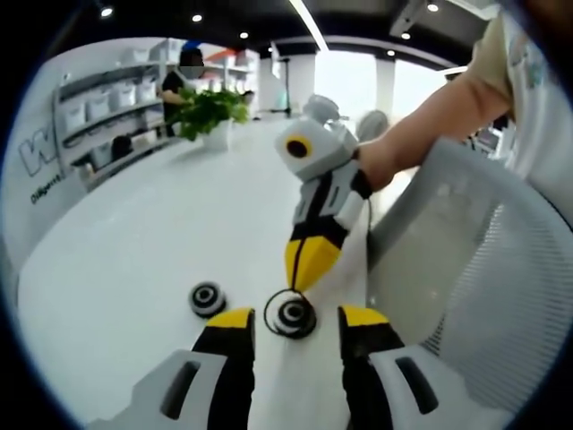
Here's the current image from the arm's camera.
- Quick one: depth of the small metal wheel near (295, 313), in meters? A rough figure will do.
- The depth of the small metal wheel near (295, 313) is 0.16 meters.
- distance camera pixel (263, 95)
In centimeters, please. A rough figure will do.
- The depth of pixel (263, 95) is 425 centimeters.
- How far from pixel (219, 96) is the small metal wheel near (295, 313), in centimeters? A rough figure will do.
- Taking depth into account, the small metal wheel near (295, 313) and pixel (219, 96) are 80 centimeters apart.
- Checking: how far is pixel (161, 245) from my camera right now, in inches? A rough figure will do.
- The distance between the lens and pixel (161, 245) is 11 inches.
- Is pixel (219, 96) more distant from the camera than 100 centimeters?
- no
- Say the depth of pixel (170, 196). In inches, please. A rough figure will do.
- Pixel (170, 196) appears at a camera distance of 16 inches.
